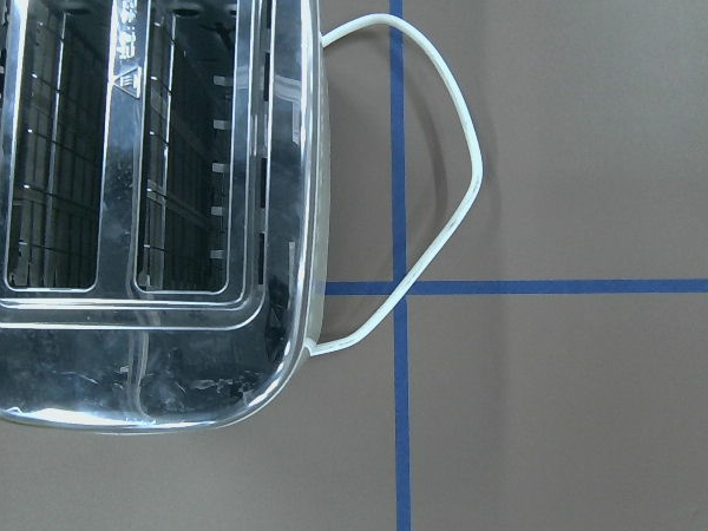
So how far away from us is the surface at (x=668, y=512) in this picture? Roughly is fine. I'd estimate 390 mm.
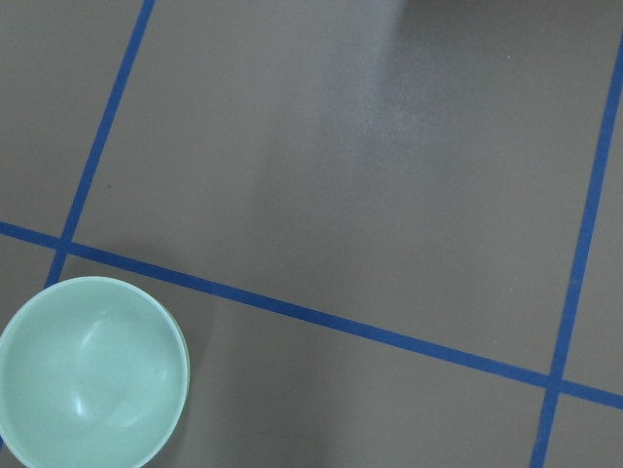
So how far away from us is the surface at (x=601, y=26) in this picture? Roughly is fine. I'd estimate 370 mm.
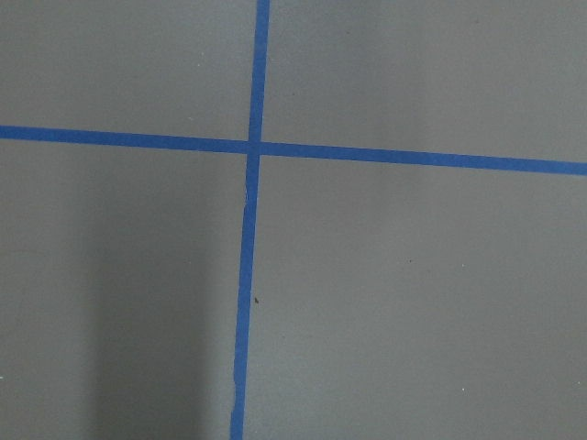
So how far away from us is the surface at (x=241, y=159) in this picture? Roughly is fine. I'd estimate 330 mm.
